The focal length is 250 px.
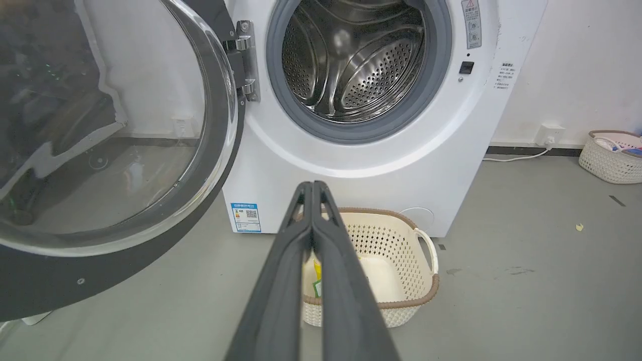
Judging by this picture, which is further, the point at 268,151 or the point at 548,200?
the point at 548,200

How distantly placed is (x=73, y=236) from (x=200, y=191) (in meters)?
0.131

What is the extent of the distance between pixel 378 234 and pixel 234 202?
379 millimetres

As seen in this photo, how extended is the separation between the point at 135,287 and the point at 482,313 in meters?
0.836

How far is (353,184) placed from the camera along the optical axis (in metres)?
0.588

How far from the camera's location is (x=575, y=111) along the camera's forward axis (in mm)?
1031

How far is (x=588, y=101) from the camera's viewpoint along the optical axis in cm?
100.1

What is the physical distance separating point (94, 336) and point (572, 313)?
108.7 centimetres

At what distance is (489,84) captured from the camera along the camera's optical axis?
0.449 metres

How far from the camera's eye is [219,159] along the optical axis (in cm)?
33.8

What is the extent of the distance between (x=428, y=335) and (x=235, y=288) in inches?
17.70

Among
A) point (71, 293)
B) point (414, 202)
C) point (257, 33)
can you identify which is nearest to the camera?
point (71, 293)

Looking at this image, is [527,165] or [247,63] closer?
[247,63]

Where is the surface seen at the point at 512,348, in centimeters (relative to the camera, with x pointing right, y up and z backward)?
(40.8, -36.7, -48.7)

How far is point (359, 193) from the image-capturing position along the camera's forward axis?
0.604 meters

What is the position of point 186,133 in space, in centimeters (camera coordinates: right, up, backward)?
(-19.1, 5.9, -35.1)

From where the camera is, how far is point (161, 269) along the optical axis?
24.87 inches

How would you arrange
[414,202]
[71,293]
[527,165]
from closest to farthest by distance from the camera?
1. [71,293]
2. [414,202]
3. [527,165]

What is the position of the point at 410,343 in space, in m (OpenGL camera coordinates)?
(0.192, -0.354, -0.501)

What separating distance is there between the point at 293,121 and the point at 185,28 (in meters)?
0.278

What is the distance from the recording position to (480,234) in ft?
2.453

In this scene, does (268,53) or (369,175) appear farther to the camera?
(369,175)

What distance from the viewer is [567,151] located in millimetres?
1132
